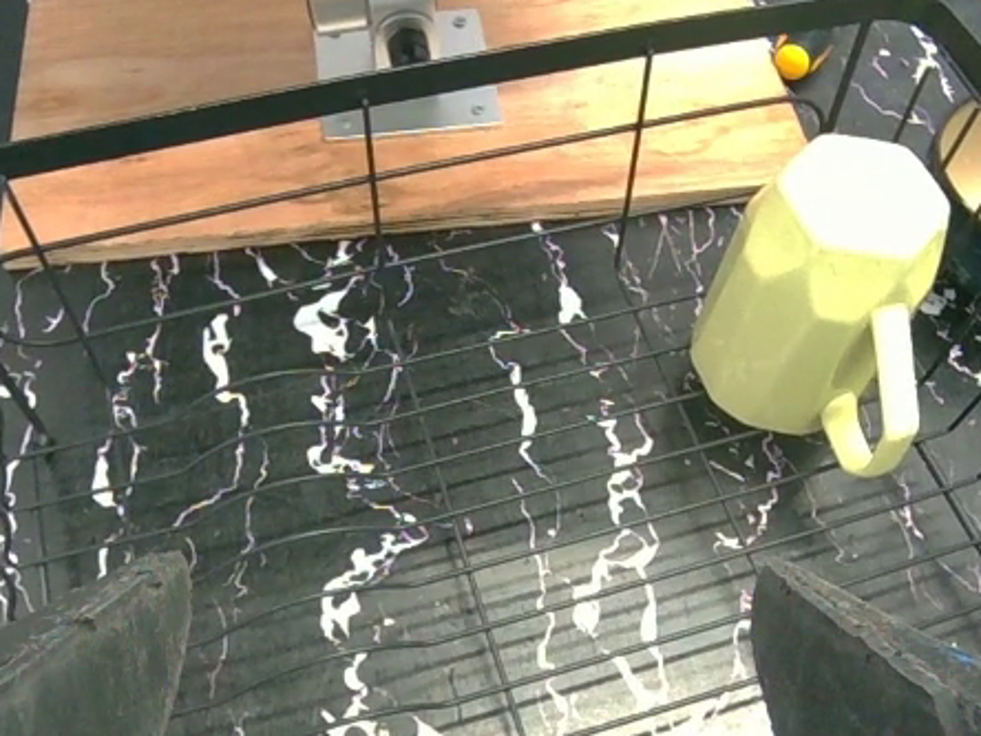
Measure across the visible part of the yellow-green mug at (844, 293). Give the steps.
Real size ≈ 12.4 cm
Endpoints: (780, 432), (911, 151)
Size in pixels = √((911 − 780)² + (432 − 151)²) = 310 px
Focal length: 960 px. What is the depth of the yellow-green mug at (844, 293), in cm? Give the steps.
Distance from the camera = focal length × real size ÷ size in pixels = 960 × 12.4 ÷ 310 = 38.4 cm
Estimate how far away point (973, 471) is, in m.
0.450
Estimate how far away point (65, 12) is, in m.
0.571
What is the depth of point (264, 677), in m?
0.393
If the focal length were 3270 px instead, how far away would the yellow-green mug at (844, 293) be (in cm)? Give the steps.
Distance from the camera = focal length × real size ÷ size in pixels = 3270 × 12.4 ÷ 310 = 130.8 cm
